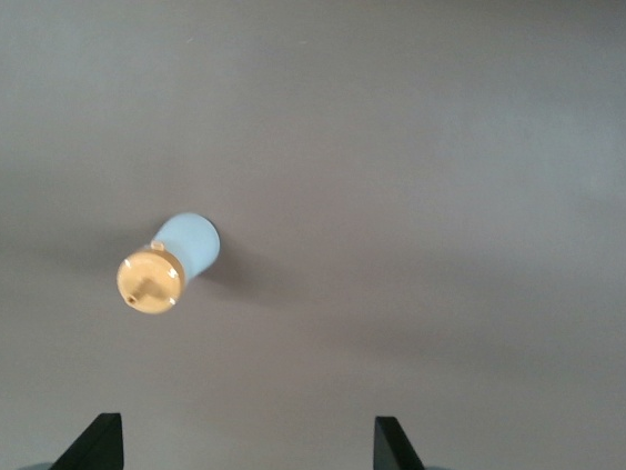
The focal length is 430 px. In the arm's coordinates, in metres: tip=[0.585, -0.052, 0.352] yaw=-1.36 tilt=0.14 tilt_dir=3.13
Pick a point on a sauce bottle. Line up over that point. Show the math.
Sauce bottle: at (168, 267)
Going straight down, the gripper lands at: (277, 242)
Error right in the picture ≈ -0.086 m
Error up in the picture ≈ 0.011 m (measured parallel to the ground, though from here the point appears below the landing spot)
Picture right, in the arm's axes = (cos(yaw), sin(yaw)) = (cos(-1.36), sin(-1.36)) = (0.209, -0.978)
Picture up, in the arm's axes = (-sin(yaw), cos(yaw)) = (0.978, 0.209)
Move = error right · picture right + error up · picture up = -0.086 · (0.209, -0.978) + 0.011 · (0.978, 0.209) = (-0.007, 0.086) m
Target = tip + move = (0.585, -0.052) + (-0.007, 0.086) = (0.578, 0.034) m
Distance to move = √((-0.007)² + 0.086²) = 0.086 m
Lined up before the move (within 0.02 m)? 0.086 ≥ 0.02, so no
